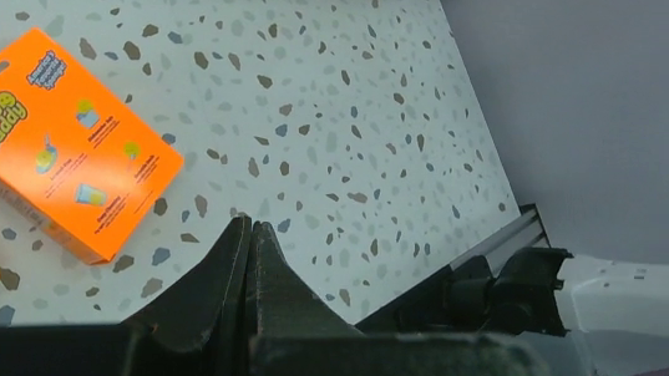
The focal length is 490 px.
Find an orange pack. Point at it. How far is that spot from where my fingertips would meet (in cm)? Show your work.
Where the fingertips would meet: pixel (251, 229), depth ≈ 14.8 cm
Orange pack: pixel (30, 122), depth ≈ 33.3 cm
Ahead = object depth − fingertip depth = 33.3 − 14.8 = 18.5 cm
Right of the fingertips ≈ -16.3 cm
Down from the fingertips ≈ -4.2 cm
Distance = √(ahead² + right² + down²) = √(18.5² + (-16.3)² + (-4.2)²) = 25.0 cm
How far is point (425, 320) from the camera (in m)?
0.55
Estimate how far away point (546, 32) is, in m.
0.72
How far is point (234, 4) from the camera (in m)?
0.53
